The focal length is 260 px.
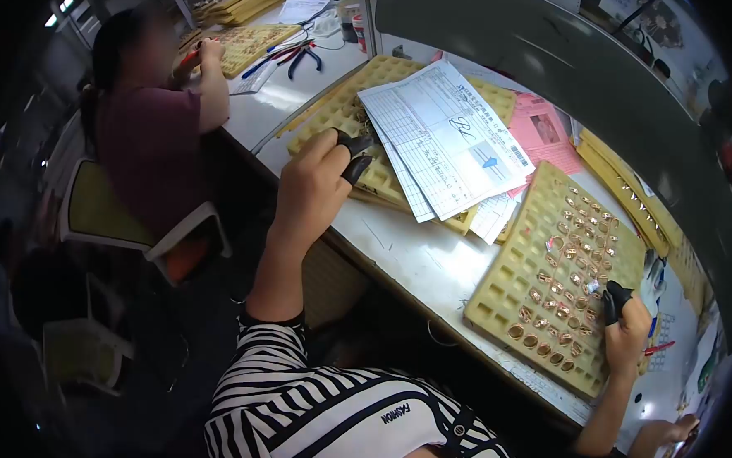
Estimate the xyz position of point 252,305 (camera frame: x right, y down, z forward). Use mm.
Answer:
(-154, 105, 310)

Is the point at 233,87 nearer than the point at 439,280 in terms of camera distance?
No

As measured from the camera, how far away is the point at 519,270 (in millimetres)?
254

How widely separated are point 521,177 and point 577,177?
15.8 centimetres

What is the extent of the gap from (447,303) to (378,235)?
0.386 feet

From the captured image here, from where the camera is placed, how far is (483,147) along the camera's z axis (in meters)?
0.28

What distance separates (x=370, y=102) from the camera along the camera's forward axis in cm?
31.3

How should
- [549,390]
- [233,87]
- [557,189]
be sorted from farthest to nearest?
[233,87] → [557,189] → [549,390]

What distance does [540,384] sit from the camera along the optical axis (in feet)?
0.71

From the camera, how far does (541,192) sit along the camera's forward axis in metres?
0.28

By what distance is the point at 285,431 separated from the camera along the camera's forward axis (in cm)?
13.7

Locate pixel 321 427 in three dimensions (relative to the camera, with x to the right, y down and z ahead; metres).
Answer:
(-0.035, 0.156, 0.153)

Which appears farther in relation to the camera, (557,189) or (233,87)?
(233,87)

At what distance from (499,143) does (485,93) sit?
0.11 metres

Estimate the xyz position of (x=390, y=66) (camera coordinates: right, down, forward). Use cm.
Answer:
(4.2, -28.2, 37.6)

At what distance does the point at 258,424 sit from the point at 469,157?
0.34 meters

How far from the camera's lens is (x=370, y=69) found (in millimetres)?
377

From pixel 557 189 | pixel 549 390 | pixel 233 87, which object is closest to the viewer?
pixel 549 390

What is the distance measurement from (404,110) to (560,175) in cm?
25.2

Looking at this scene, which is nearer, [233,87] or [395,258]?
[395,258]

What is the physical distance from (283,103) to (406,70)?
0.49 meters

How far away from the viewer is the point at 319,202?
233mm

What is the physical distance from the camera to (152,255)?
1.746 ft
